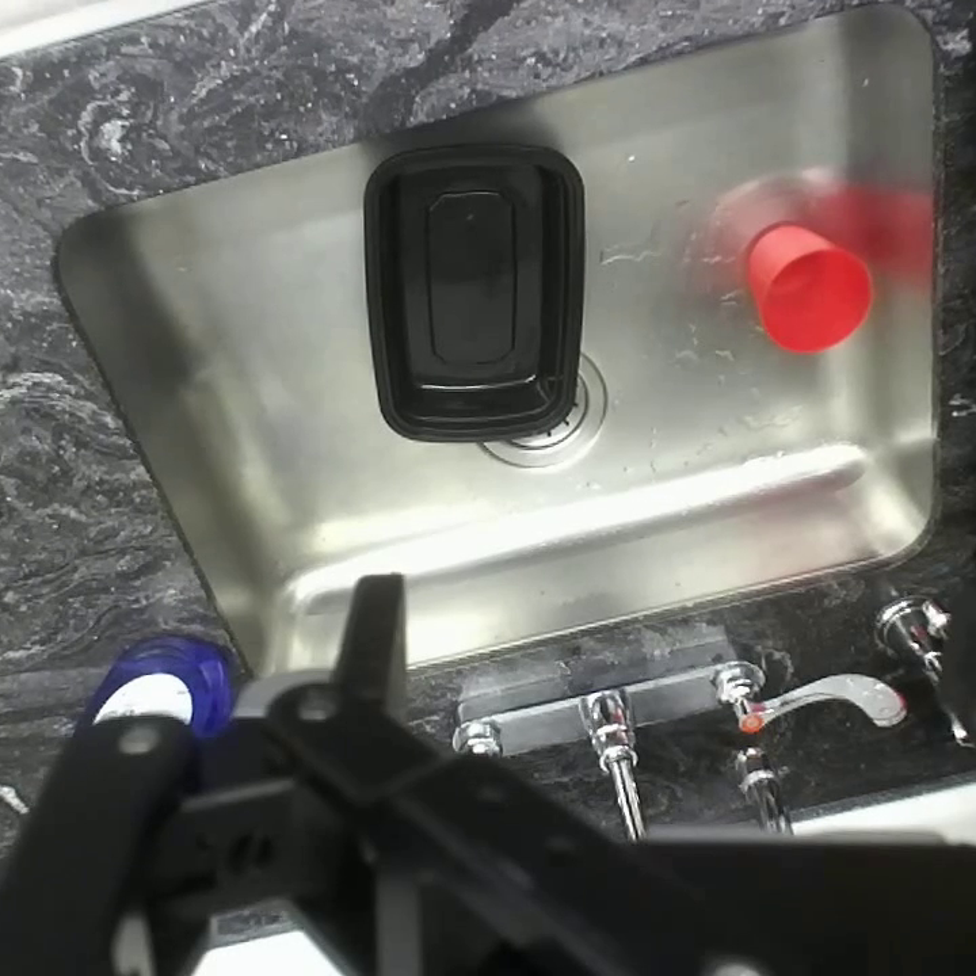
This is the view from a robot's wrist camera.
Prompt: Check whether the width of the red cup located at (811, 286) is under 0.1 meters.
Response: Yep

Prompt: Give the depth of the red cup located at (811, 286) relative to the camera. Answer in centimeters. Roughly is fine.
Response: 68 centimeters

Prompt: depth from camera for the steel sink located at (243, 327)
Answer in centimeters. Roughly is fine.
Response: 76 centimeters

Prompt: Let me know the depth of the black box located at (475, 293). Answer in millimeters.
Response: 756 millimeters

